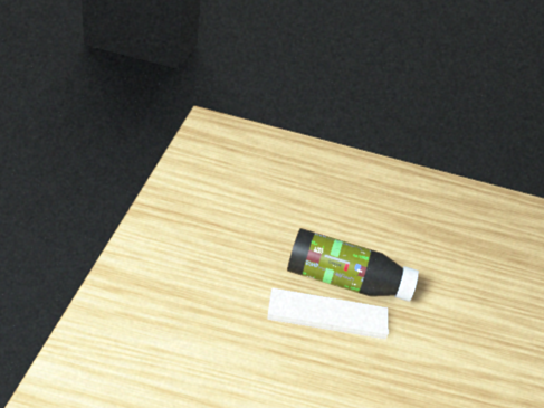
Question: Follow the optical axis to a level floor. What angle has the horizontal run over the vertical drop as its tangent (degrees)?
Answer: 47

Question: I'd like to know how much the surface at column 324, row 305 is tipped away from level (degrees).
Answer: 0

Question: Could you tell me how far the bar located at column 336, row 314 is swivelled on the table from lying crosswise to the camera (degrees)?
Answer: 7

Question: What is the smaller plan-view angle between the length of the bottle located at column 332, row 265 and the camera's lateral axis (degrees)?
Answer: 17

